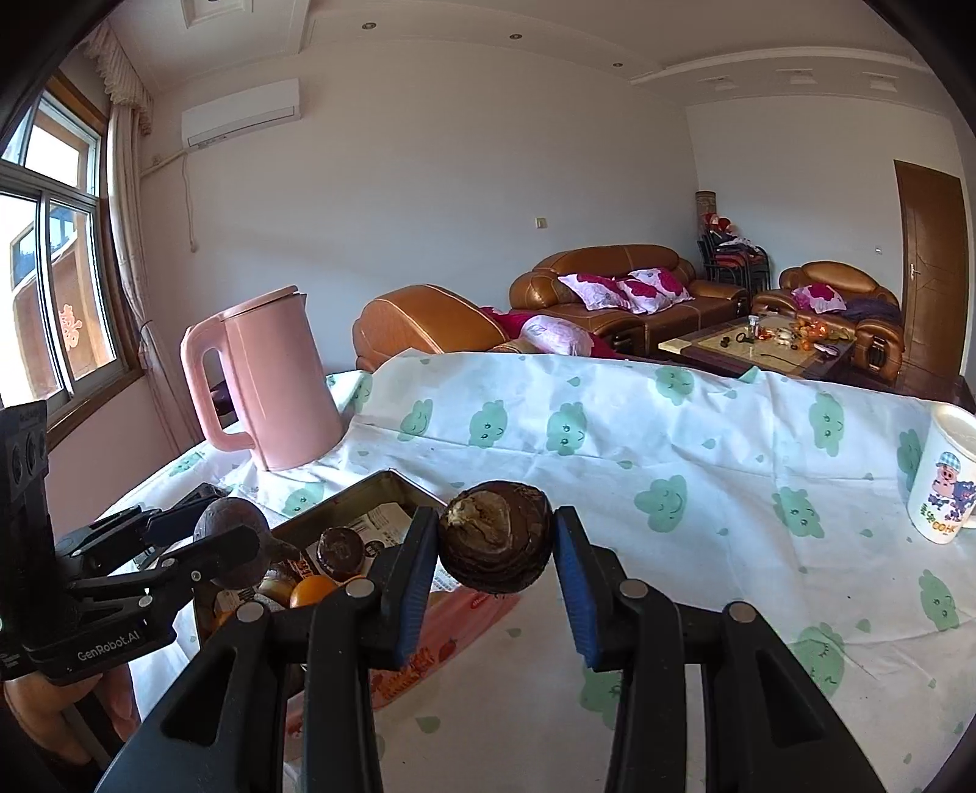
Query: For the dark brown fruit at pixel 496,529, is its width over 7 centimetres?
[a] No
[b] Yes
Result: a
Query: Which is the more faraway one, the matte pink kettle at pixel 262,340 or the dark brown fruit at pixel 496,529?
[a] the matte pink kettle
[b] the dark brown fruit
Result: a
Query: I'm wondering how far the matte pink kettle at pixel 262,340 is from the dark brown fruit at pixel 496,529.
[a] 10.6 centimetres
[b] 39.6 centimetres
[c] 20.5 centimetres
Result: b
